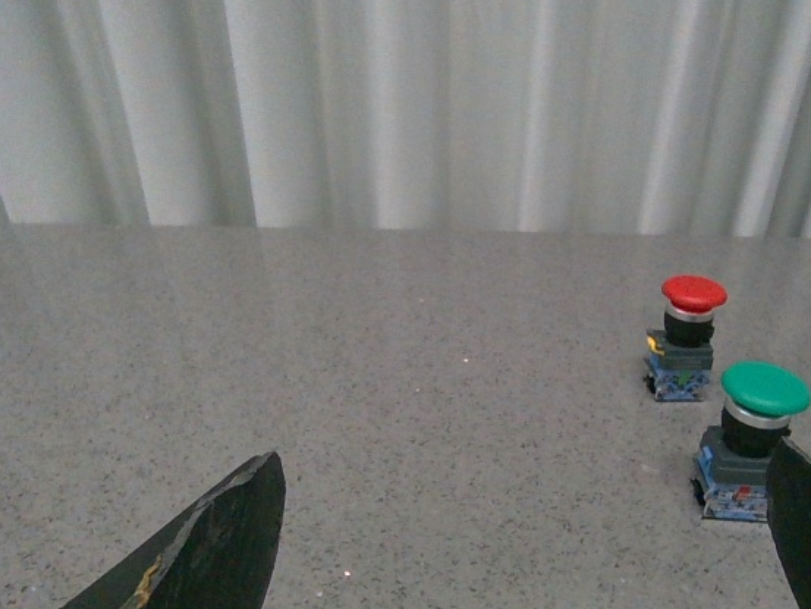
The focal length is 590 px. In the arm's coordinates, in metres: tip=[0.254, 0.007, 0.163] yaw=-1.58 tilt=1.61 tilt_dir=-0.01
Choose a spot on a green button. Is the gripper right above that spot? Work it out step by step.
Green button: pixel (766, 389)
Where the gripper would land: below the image
Gap right in the image: about 0.129 m
Gap up in the image: about 0.140 m
Image right, in the arm's axes = (cos(yaw), sin(yaw)) = (cos(-1.58), sin(-1.58)) = (-0.009, -1.000)
Image up, in the arm's axes = (-sin(yaw), cos(yaw)) = (1.000, -0.009)
Move = gap right * image right + gap up * image up = 0.129 * (-0.009, -1.000) + 0.140 * (1.000, -0.009) = (0.139, -0.130) m
Goal = tip + move = (0.254, 0.007) + (0.139, -0.130) = (0.393, -0.123) m
Length of the move = sqrt(0.139^2 + (-0.130)^2) = 0.190 m
Lined up (within 0.02 m)? 0.190 >= 0.02, so no
